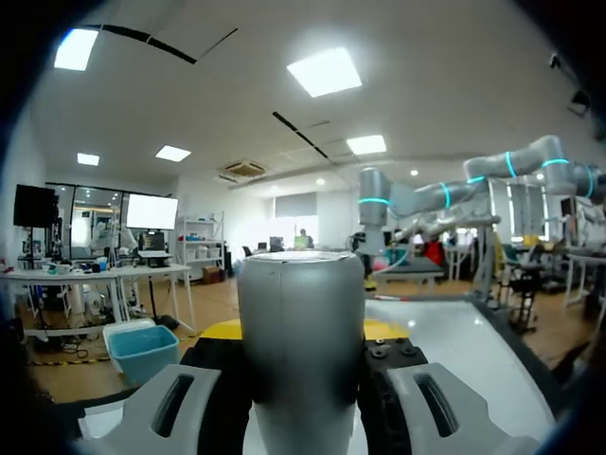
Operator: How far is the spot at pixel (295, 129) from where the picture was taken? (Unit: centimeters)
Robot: 270.0 cm.
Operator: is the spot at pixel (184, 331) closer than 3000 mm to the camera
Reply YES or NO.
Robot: YES.
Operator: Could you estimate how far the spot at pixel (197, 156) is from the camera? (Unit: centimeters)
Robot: 324.1 cm.
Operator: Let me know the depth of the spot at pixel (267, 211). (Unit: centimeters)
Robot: 590.0 cm.
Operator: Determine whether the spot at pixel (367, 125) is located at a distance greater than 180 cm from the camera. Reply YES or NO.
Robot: YES.
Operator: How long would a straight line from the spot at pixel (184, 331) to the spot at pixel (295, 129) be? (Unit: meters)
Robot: 3.047 m.
